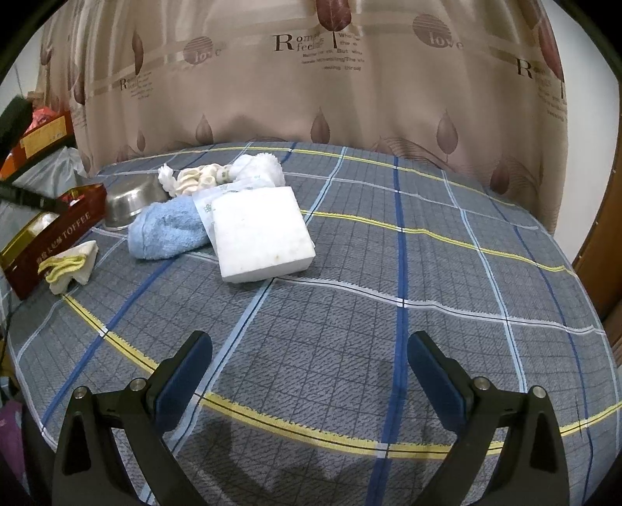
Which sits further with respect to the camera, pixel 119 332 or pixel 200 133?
pixel 200 133

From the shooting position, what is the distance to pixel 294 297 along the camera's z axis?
0.17m

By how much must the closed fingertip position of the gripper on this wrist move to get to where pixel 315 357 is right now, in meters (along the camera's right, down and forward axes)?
(0.002, 0.019, 0.006)

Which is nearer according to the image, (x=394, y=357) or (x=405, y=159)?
(x=394, y=357)

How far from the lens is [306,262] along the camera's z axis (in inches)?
7.17

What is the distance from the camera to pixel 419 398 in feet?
0.37

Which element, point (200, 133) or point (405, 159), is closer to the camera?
point (405, 159)

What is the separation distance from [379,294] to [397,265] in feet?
0.14

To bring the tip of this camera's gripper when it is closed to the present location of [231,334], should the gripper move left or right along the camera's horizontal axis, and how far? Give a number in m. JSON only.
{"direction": "left", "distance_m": 0.053}

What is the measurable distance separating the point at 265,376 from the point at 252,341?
2.7 centimetres

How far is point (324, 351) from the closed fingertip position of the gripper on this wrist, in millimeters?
20

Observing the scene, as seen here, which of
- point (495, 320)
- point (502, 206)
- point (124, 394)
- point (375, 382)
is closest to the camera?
point (124, 394)

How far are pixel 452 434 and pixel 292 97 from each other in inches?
21.99

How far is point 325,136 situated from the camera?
453 millimetres

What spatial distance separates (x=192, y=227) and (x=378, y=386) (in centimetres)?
20.1

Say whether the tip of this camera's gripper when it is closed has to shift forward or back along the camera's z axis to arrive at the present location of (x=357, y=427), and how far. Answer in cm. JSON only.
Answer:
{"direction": "back", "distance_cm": 2.8}

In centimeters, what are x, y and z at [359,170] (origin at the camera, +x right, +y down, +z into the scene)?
(8.5, -16.1, 38.3)

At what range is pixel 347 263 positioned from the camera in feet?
0.67

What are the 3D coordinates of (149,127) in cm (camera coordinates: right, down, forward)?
(-46.8, -40.1, 50.1)

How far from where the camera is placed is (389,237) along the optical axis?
24.0 cm

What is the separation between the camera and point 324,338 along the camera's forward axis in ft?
0.48

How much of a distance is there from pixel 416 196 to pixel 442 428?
31.4cm

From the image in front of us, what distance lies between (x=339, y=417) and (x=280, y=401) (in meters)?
0.03

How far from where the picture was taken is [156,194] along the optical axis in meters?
0.28

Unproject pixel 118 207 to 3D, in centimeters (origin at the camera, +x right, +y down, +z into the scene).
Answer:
(-26.6, -7.9, 24.8)

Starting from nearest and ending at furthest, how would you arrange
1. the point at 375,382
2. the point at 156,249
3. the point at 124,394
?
the point at 124,394, the point at 375,382, the point at 156,249

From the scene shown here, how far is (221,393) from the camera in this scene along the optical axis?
4.50 inches
